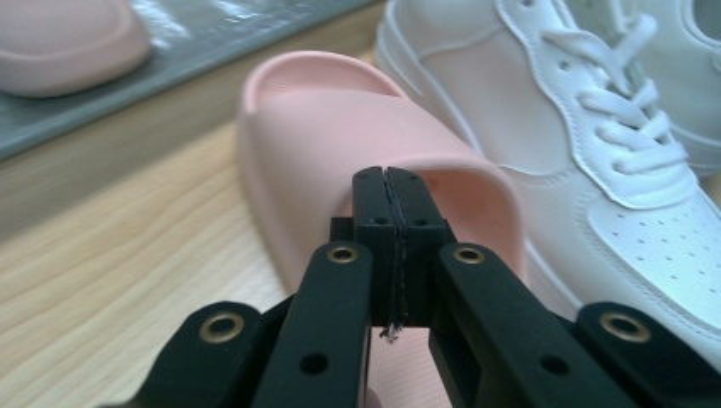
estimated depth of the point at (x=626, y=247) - 5.8 inches.
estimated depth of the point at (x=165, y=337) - 6.0 inches.
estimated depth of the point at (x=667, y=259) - 5.7 inches.
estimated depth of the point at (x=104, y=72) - 7.8 inches.
